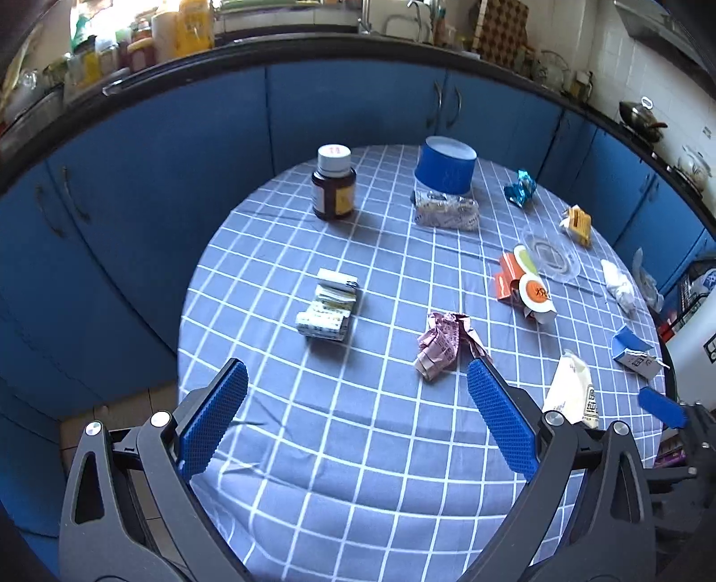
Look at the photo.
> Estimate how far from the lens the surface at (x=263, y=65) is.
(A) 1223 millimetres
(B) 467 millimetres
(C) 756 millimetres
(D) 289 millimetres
D
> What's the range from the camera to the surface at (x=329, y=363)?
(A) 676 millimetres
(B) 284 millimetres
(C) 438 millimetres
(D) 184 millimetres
D
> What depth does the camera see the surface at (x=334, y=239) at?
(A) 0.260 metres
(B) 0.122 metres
A
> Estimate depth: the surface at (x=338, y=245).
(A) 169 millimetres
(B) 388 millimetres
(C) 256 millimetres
C
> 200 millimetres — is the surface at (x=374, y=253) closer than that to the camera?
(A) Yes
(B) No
B
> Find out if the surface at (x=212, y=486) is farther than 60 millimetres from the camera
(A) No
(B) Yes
B
